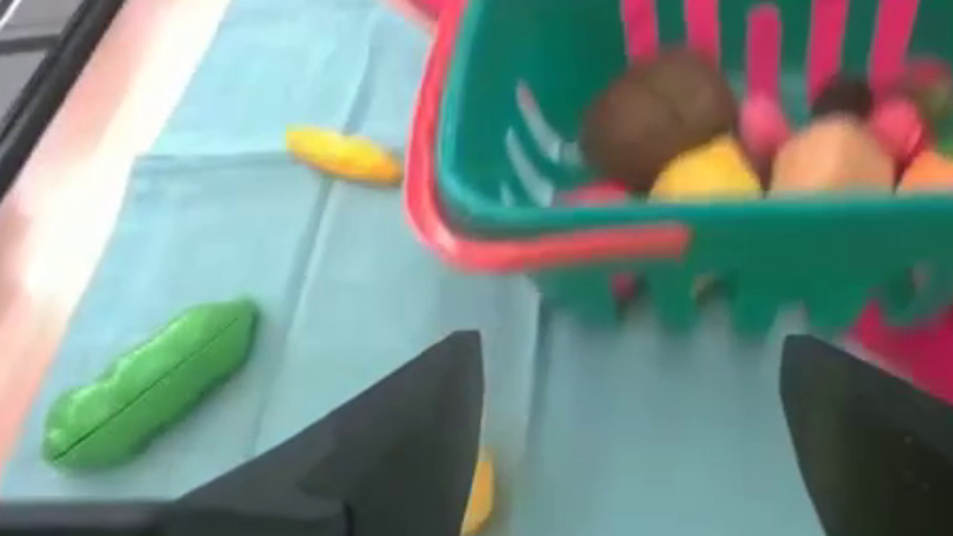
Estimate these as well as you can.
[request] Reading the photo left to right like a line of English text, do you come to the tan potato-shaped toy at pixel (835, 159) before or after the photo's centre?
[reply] after
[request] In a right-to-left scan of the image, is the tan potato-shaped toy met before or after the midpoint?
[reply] before
